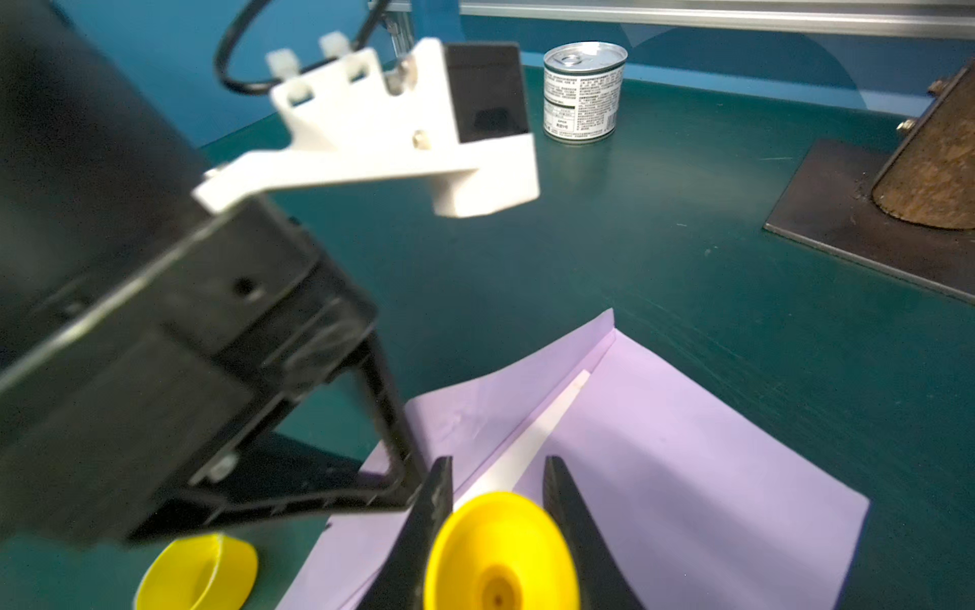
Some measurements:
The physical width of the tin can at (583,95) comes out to 7.3 cm.
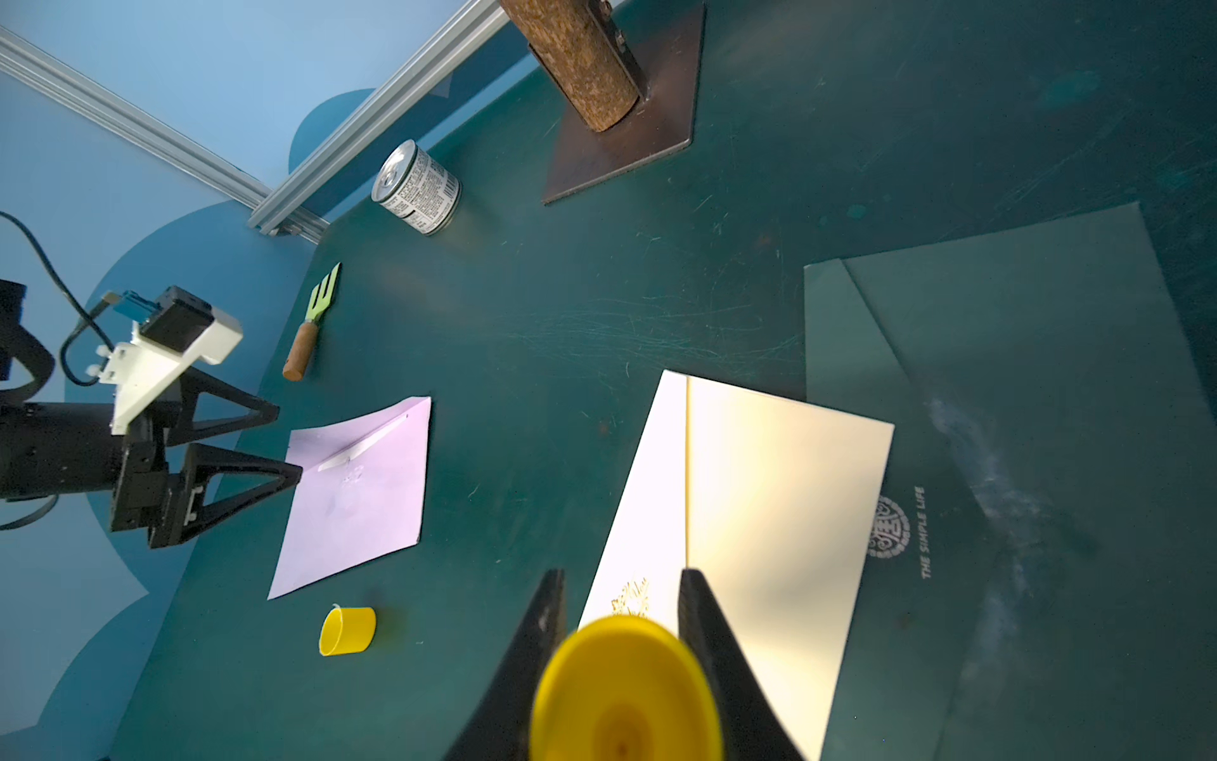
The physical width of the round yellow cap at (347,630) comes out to 3.7 cm.
